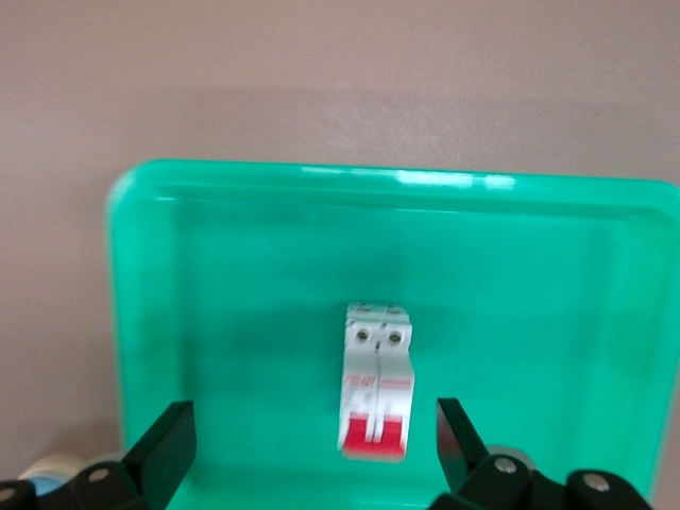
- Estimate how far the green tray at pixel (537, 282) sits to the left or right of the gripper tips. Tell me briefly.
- Something like 5.3 inches to the right.
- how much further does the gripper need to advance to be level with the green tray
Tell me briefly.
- Looks like 3.8 inches.
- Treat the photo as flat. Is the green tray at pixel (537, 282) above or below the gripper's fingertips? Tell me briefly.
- The green tray at pixel (537, 282) appears above the gripper's fingertips in the photo.
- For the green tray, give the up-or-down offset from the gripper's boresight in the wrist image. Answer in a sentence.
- Offset is 1.3 inches up.
